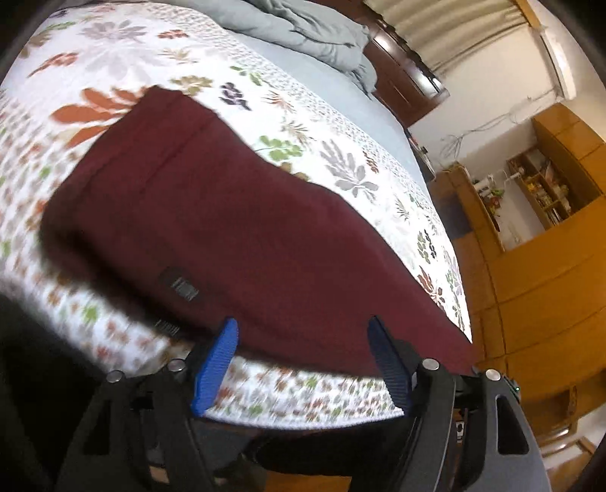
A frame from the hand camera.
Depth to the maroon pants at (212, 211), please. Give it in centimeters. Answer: 18.1 centimeters
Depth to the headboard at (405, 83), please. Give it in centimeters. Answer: 136.8 centimeters
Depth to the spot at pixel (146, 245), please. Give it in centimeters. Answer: 13.3 centimeters
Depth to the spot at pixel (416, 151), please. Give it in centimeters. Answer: 170.1 centimeters
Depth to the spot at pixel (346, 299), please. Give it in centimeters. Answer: 25.4 centimeters
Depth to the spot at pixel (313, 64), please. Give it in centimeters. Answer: 77.4 centimeters
